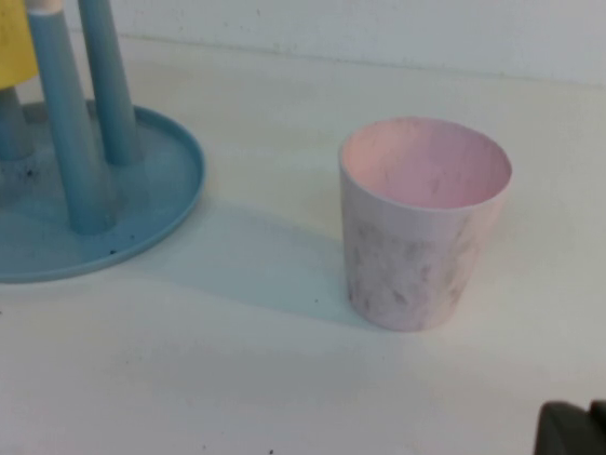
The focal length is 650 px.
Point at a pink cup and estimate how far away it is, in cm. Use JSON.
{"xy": [425, 181], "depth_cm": 33.8}
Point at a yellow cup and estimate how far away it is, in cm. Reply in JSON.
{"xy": [7, 54], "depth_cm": 38.7}
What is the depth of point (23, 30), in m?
0.39
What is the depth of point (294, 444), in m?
0.29
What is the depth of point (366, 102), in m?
0.53
